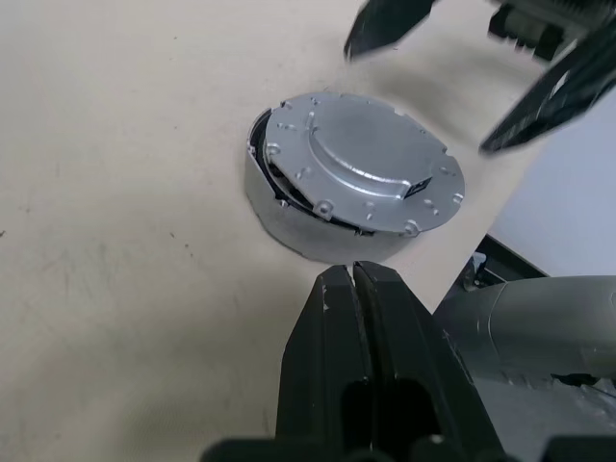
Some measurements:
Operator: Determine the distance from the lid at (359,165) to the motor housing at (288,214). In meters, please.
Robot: approx 0.034 meters
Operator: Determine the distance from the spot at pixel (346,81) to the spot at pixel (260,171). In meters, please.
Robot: approx 0.135 meters
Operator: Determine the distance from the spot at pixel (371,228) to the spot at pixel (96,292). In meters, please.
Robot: approx 0.100 meters
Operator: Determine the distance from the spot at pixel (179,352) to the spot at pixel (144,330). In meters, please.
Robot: approx 0.014 meters
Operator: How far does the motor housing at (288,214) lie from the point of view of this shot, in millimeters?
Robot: Its depth is about 148 millimeters.
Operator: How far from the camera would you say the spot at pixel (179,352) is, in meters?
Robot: I'd estimate 0.129 meters.
